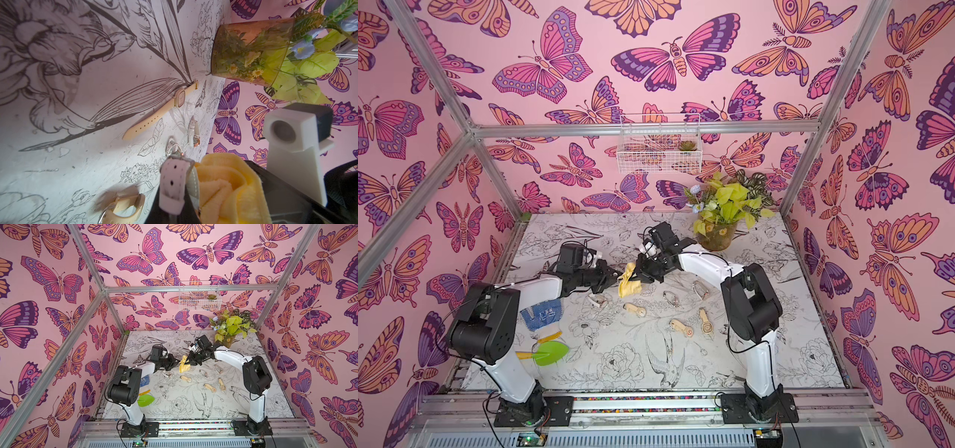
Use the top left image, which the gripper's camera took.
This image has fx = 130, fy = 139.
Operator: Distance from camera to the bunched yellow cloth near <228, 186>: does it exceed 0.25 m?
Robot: no
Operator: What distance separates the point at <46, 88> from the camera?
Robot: approximately 8.1 cm
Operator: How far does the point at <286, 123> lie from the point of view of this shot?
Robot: approximately 11.8 cm
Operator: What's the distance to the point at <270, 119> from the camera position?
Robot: approximately 12.8 cm
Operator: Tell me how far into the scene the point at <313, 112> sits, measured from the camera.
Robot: approximately 11.2 cm
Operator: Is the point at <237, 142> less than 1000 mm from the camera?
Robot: yes
